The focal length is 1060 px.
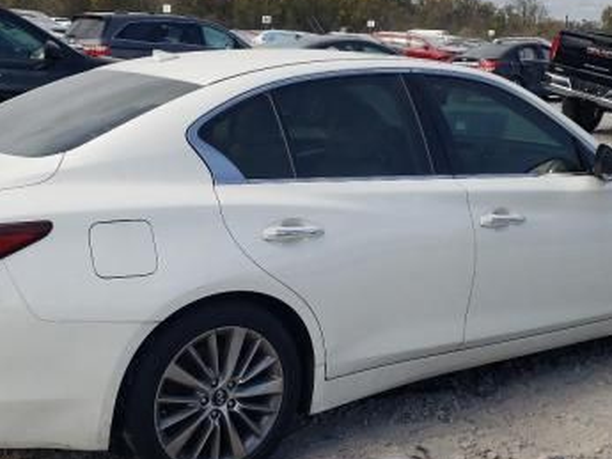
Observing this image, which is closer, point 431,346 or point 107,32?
point 431,346

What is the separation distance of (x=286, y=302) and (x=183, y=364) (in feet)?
1.39

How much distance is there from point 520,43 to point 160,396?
57.3ft

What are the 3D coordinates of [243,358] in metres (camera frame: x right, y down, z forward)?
(-0.22, 0.45, 3.68)

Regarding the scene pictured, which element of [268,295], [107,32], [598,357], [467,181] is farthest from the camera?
[107,32]

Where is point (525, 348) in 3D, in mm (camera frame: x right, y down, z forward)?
(959, 519, 4632)

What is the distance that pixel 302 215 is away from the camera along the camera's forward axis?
3.77 meters

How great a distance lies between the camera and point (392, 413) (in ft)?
14.7

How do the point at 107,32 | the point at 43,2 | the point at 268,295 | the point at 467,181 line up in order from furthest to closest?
the point at 43,2 > the point at 107,32 > the point at 467,181 > the point at 268,295

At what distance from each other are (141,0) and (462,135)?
61351mm

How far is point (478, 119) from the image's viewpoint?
4.56 meters

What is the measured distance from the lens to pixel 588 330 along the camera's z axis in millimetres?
4887

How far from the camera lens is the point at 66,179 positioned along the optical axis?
344cm

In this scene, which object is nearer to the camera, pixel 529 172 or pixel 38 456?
pixel 38 456

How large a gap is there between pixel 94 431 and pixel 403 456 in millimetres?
1272

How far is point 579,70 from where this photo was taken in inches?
587

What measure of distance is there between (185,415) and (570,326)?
1998 millimetres

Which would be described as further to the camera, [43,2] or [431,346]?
[43,2]

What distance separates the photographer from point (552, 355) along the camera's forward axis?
209 inches

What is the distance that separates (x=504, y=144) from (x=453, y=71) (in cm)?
40

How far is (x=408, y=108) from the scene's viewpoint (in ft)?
14.2

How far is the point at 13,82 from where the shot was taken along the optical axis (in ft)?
32.4

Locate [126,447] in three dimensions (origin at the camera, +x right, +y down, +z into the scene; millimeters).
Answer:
(-621, 756, 3640)
